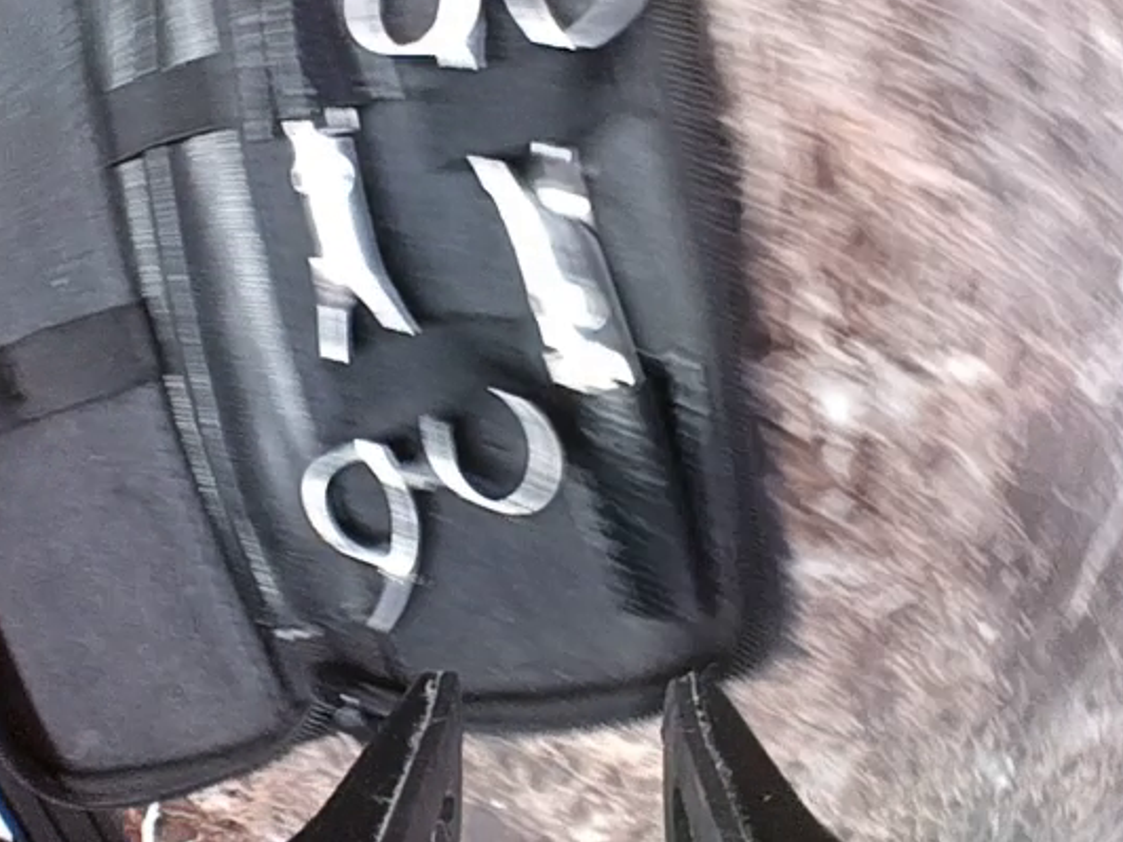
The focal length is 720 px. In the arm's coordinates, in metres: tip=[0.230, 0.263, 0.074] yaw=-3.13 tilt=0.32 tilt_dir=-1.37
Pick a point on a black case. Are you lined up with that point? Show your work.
Black case: pixel (155, 621)
Spot straight below the gripper: (581, 554)
Gap right in the image ≈ -0.102 m
Gap up in the image ≈ -0.022 m
Image right, in the arm's axes = (cos(yaw), sin(yaw)) = (cos(-3.13), sin(-3.13)) = (-1.000, -0.012)
Image up, in the arm's axes = (-sin(yaw), cos(yaw)) = (0.012, -1.000)
Move = gap right × image right + gap up × image up = -0.102 × (-1.000, -0.012) + (-0.022) × (0.012, -1.000) = (0.102, 0.023) m
Target = tip + move = (0.230, 0.263) + (0.102, 0.023) = (0.332, 0.286) m
Length of the move = √(0.102² + 0.023²) = 0.105 m
Lined up (within 0.02 m)? 0.105 ≥ 0.02, so no
